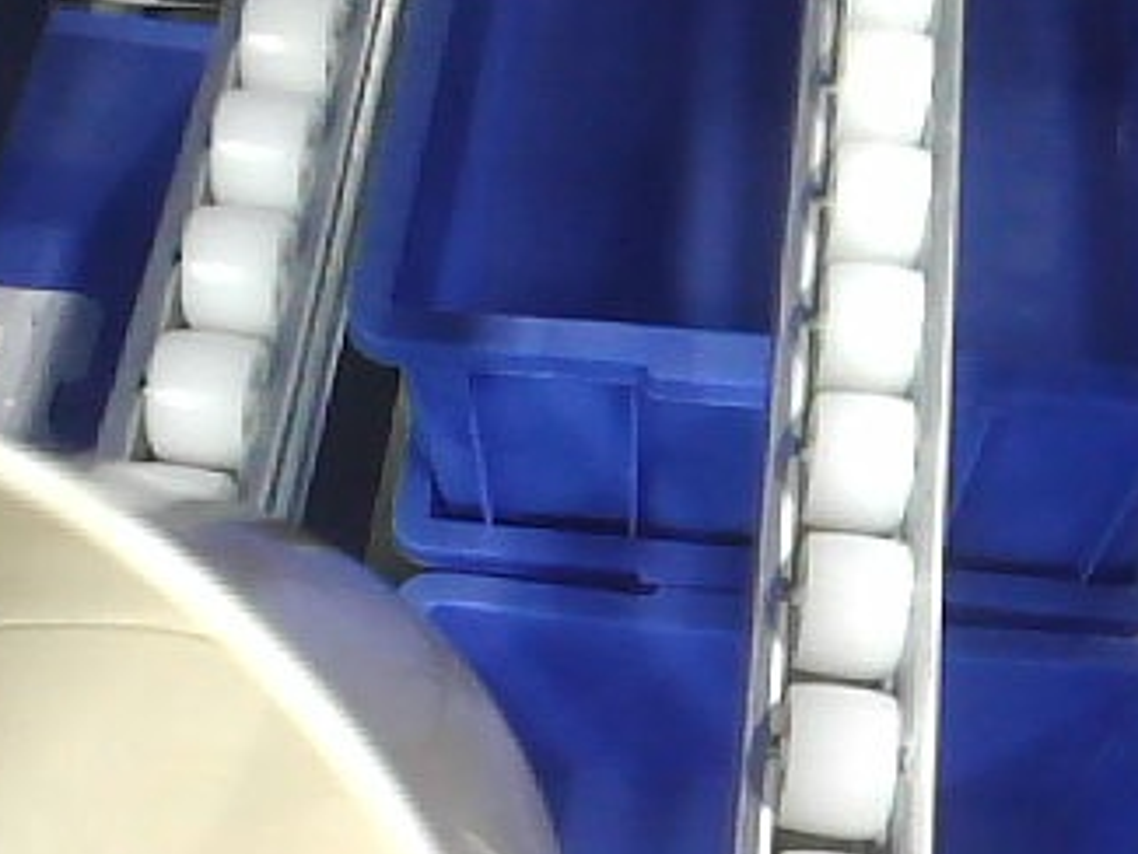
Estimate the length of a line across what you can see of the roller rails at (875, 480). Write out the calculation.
Actual span ≈ 3.9 cm
Endpoints: (768, 476), (943, 483)
Span in the image = √((943 − 768)² + (483 − 476)²) = 175 px
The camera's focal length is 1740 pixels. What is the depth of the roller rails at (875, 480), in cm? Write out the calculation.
Distance = focal length × actual span / span in the image = 1740 × 3.9 / 175 = 38.8 cm
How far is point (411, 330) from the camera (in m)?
0.644
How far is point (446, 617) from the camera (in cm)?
78.1
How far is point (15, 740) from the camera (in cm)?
16.5
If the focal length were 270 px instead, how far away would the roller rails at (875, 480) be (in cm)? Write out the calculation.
Distance = focal length × actual span / span in the image = 270 × 3.9 / 175 = 6.0 cm
